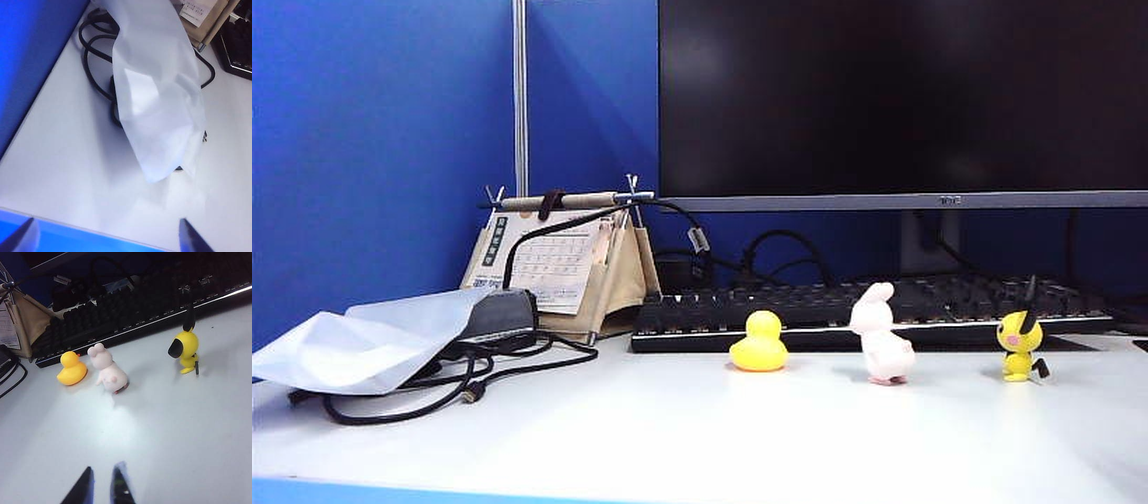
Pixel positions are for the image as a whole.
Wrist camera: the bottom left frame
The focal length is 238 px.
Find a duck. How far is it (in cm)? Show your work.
Position in the image: (71, 368)
Edge pixels: (60, 360), (81, 380)
Size in the image = √((81 - 60)² + (380 - 360)²) = 29 px
Real size ≈ 4.5 cm
Depth = focal length × real size / size in the image = 238 × 4.5 / 29 = 36.9 cm
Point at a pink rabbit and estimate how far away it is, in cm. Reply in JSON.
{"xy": [108, 374], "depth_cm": 30.7}
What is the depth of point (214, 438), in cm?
21.8
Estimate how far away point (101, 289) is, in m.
0.571
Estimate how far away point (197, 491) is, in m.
0.190
